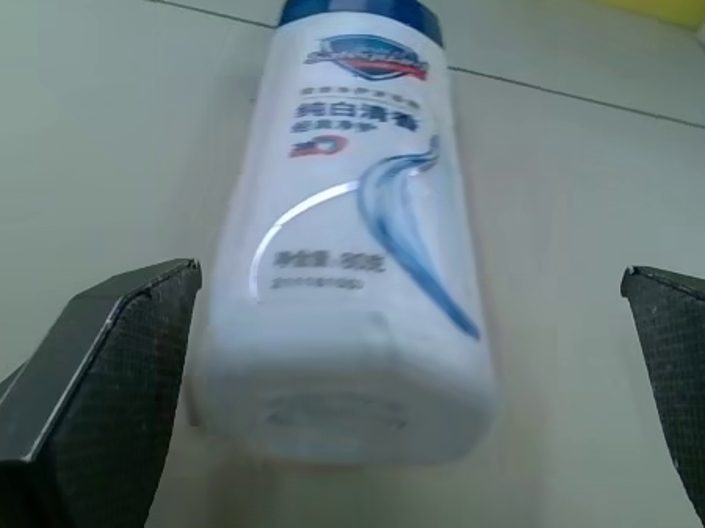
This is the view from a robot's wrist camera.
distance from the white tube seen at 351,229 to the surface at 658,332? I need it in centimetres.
approximately 4.8 centimetres
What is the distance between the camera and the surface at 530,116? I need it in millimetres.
approximately 194 millimetres
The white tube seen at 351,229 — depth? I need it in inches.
approximately 3.9 inches
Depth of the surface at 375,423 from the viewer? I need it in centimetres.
approximately 9.1 centimetres
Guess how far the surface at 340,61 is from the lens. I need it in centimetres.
approximately 13.8 centimetres
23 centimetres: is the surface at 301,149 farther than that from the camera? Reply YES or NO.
NO
